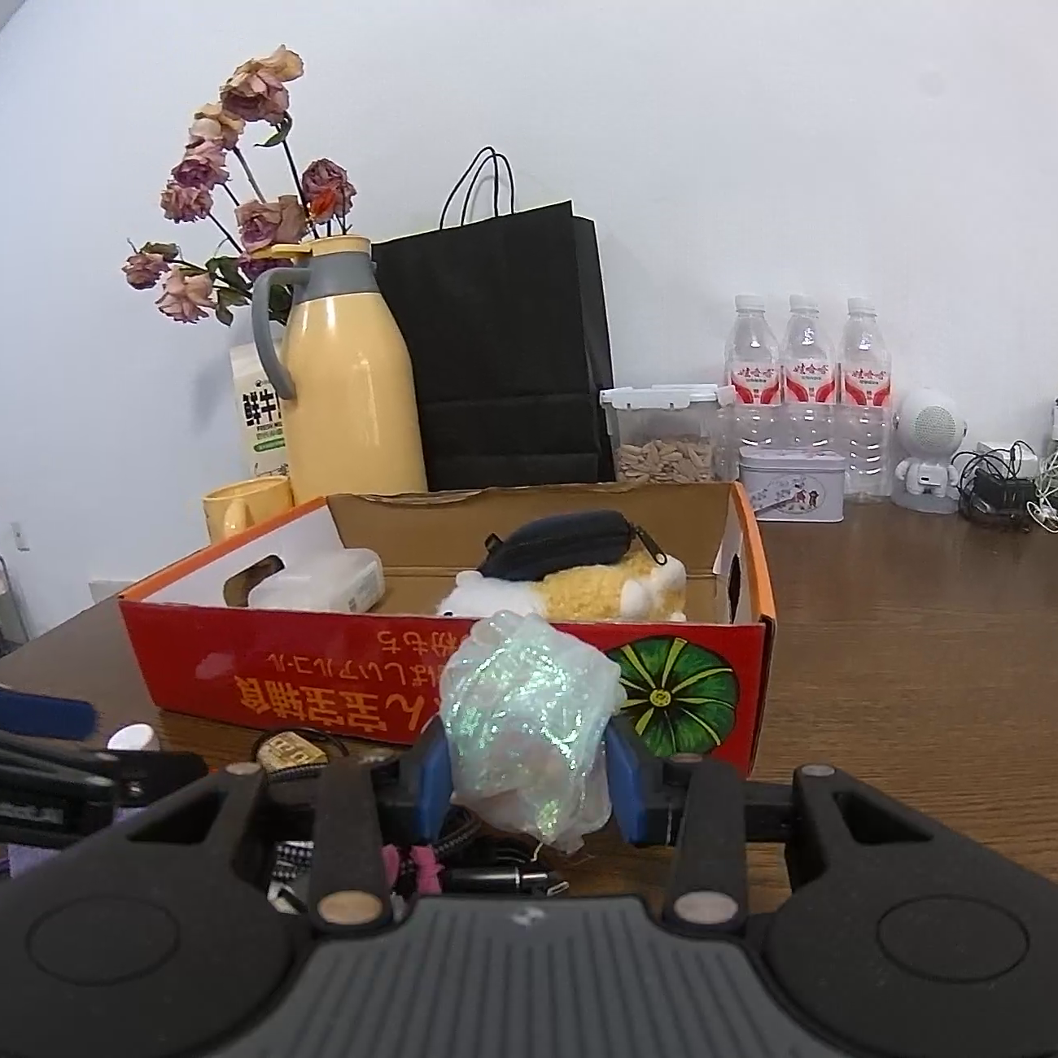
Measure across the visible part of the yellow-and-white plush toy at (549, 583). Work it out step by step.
True size ~ 12.3 cm
Opposite edges: (455, 583), (685, 583)
Size in pixels = 685 - 455 = 230 px
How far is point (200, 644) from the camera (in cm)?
26.8
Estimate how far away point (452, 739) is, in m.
0.13
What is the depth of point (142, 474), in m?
0.99
